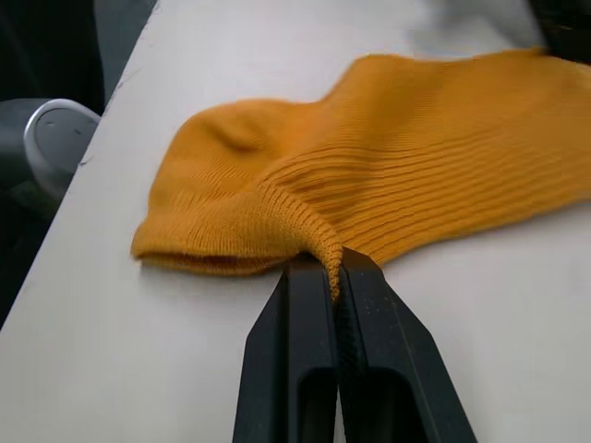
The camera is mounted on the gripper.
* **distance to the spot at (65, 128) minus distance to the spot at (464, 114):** 12.4 cm.
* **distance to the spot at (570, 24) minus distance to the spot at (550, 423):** 5.9 cm.
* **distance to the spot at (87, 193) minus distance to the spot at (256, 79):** -2.8 cm.
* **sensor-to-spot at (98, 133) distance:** 13.7 cm.
